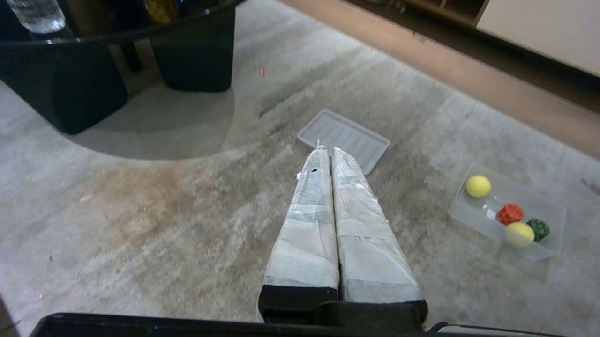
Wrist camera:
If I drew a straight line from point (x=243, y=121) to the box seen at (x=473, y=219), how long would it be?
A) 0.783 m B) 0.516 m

A

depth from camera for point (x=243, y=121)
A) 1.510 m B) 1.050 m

B

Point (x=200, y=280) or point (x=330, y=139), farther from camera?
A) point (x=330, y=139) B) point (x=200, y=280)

A

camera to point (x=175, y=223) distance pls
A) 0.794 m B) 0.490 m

A

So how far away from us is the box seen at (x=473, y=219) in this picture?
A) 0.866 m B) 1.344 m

A

